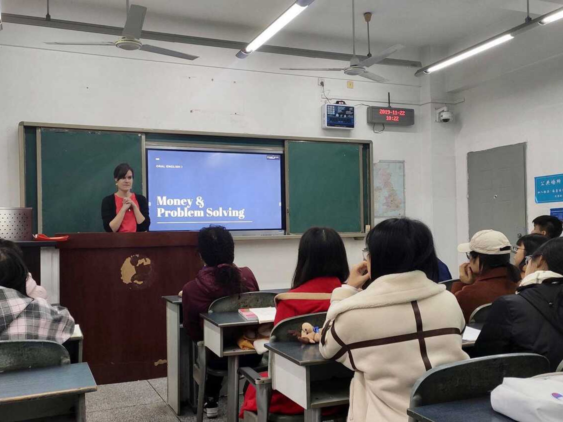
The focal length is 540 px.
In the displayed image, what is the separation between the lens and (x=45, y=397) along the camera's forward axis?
1.52 metres

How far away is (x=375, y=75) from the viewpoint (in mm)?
5234

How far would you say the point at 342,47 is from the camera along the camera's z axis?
655cm

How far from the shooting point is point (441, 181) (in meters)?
6.90

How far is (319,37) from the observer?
6430 millimetres

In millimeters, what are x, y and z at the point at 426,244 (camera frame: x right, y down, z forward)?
(456, 106, 1685)

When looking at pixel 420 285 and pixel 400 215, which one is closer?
pixel 420 285

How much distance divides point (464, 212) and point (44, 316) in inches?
227

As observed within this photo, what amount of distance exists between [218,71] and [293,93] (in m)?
0.93

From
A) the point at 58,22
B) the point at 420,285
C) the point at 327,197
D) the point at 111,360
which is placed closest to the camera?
the point at 420,285

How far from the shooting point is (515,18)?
5942 mm

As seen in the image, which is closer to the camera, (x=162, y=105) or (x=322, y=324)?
(x=322, y=324)

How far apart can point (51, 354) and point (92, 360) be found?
2.23 metres

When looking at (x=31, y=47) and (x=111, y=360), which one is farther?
(x=31, y=47)

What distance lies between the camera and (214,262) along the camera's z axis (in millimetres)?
2986

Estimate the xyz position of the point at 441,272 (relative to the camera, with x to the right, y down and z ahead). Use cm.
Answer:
(109, 42, 364)

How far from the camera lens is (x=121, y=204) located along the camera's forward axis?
15.4ft

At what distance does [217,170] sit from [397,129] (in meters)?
2.49

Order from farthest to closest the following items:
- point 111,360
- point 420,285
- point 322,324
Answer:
point 111,360 → point 322,324 → point 420,285

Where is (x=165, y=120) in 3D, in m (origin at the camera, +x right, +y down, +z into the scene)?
(-1.22, -0.95, 5.63)

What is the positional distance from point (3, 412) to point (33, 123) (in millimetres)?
3904

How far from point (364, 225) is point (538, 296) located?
4754 millimetres

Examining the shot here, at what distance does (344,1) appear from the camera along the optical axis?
5444 millimetres
